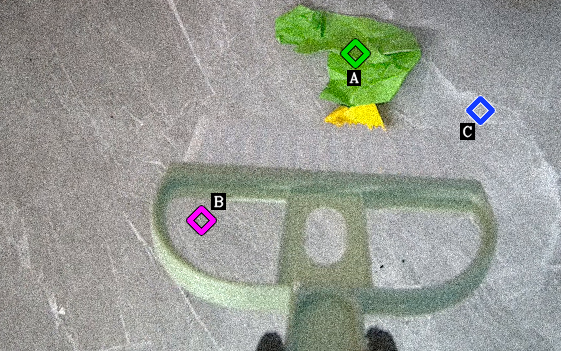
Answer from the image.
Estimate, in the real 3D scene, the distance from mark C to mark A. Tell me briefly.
Close to 3.2 in.

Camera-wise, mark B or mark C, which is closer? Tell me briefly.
Mark C is nearer the lens.

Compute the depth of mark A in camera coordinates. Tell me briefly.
10.7 in from the camera.

